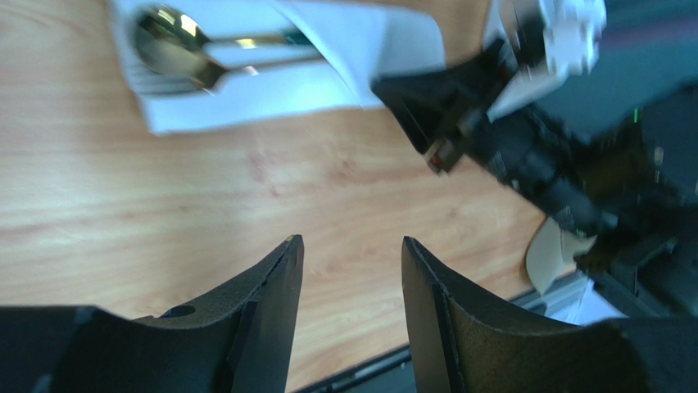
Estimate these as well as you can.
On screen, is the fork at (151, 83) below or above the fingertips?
above

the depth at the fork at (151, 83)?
22.3 cm

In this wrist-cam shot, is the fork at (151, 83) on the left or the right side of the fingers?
left

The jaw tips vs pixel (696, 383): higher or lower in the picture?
higher

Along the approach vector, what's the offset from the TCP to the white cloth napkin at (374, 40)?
21.8 cm

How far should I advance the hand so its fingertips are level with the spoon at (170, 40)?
14.1 cm

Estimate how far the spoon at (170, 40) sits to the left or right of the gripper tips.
left 11.8 cm

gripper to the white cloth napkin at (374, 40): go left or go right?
right

